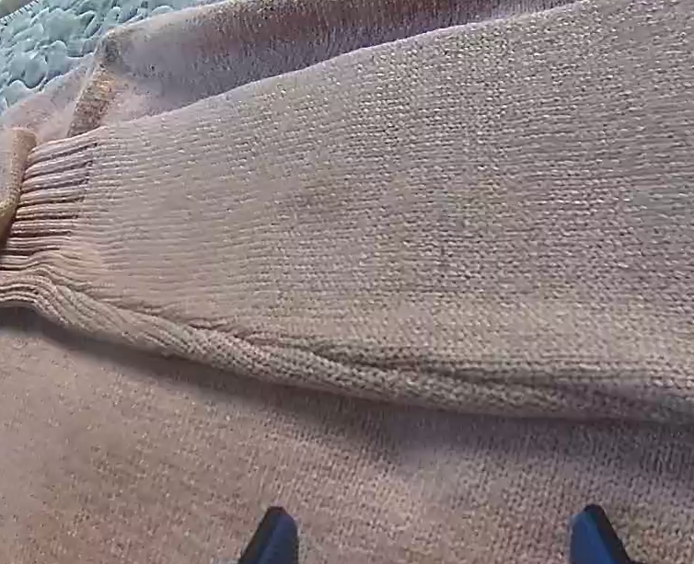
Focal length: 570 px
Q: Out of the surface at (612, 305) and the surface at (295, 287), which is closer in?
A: the surface at (612, 305)
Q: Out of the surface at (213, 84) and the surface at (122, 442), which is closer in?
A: the surface at (122, 442)
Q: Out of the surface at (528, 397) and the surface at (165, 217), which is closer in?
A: the surface at (528, 397)
